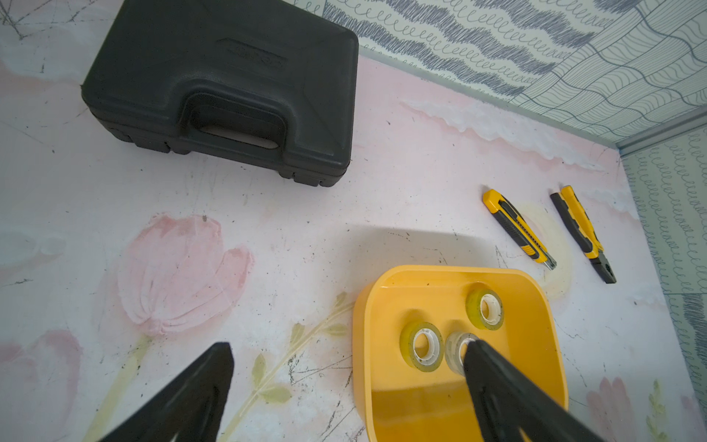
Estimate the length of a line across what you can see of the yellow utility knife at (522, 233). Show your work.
Physical span ≈ 16.2 cm
Opposite edges: (486, 191), (552, 269)
Span in pixels = √((552 − 486)² + (269 − 191)²) = 102 px
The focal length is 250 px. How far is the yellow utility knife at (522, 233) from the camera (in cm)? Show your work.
Depth = focal length × physical span ÷ span in pixels = 250 × 16.2 ÷ 102 = 39.7 cm
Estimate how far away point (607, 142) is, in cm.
61.7
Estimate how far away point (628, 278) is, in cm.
47.2
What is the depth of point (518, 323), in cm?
32.5
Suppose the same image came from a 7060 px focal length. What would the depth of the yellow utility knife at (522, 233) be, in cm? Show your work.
Depth = focal length × physical span ÷ span in pixels = 7060 × 16.2 ÷ 102 = 1121.3 cm
